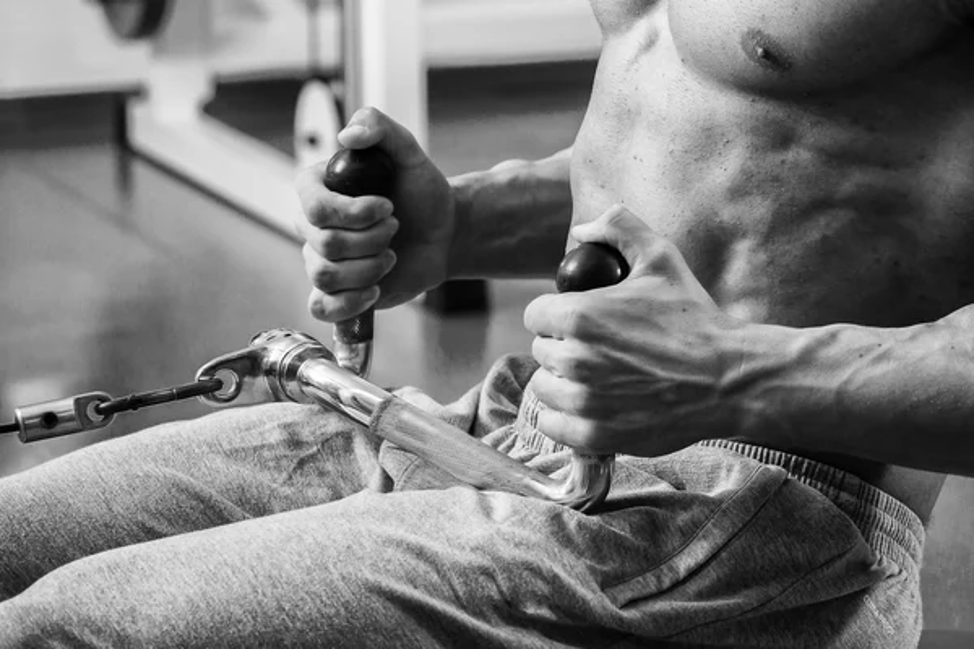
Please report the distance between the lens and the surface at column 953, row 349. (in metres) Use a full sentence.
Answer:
The surface at column 953, row 349 lies at roughly 1.20 m from the camera.
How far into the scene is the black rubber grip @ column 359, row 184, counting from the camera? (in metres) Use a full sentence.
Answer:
Relative to the camera, the black rubber grip @ column 359, row 184 sits at a depth of 1.39 m.
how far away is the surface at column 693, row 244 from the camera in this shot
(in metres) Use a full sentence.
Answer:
In this image, the depth of the surface at column 693, row 244 is roughly 1.33 m.
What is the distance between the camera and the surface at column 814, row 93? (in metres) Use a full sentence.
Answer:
By my estimate, the surface at column 814, row 93 is 1.29 m from the camera.
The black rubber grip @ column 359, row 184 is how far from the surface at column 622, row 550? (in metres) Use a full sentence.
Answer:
The surface at column 622, row 550 and the black rubber grip @ column 359, row 184 sit about 0.30 m from each other.
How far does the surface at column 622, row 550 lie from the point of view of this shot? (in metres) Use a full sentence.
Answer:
From the lens, the surface at column 622, row 550 is about 1.23 m away.
